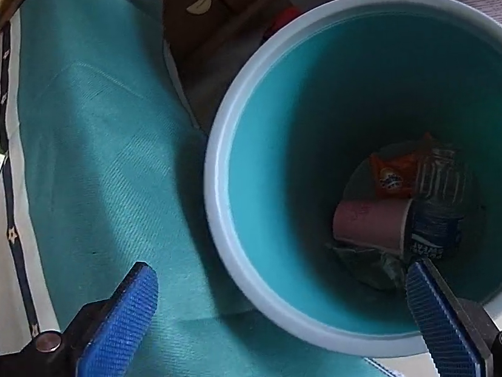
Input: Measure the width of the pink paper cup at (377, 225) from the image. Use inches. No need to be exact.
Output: Best guess: 2 inches.
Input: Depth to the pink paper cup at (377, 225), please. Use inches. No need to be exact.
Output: 15 inches, roughly.
